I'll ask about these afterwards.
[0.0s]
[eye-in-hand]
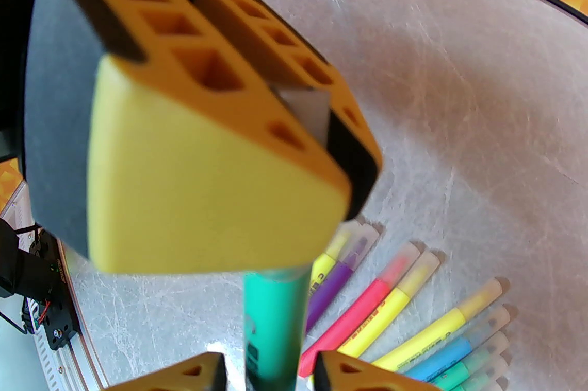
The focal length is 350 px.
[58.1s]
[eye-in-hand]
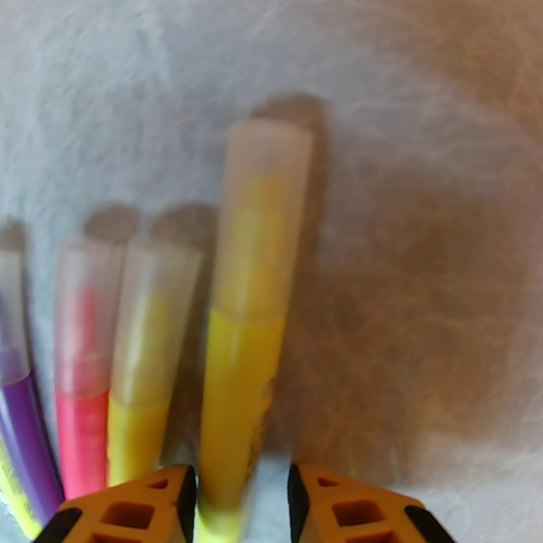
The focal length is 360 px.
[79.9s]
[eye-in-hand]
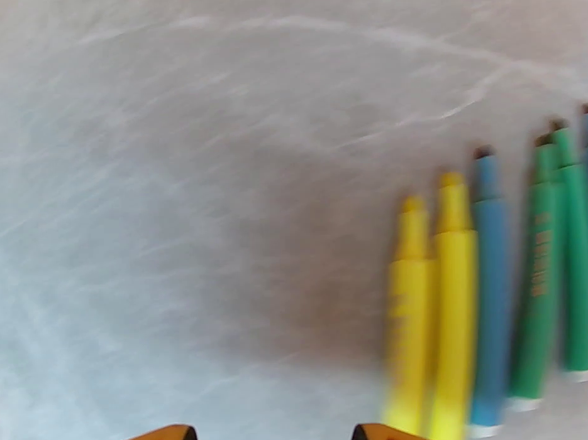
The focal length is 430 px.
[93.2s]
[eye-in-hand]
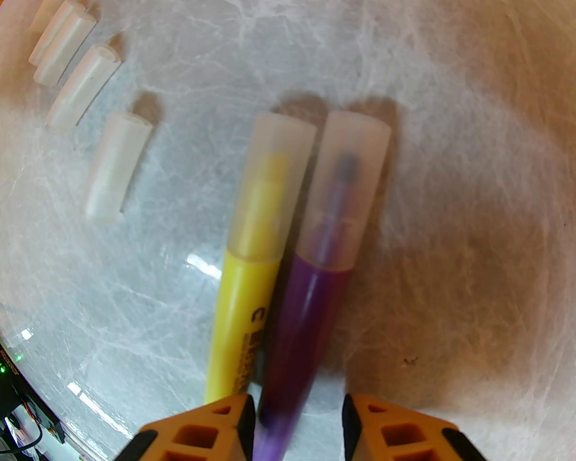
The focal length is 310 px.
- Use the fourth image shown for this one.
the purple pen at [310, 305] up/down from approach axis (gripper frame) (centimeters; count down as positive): -3.9
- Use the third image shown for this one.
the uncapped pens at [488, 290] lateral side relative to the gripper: right
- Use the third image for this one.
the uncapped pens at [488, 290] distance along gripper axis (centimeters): 6.0
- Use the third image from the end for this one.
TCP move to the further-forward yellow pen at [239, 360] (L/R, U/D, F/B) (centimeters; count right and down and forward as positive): (-0.1, -4.2, -0.3)
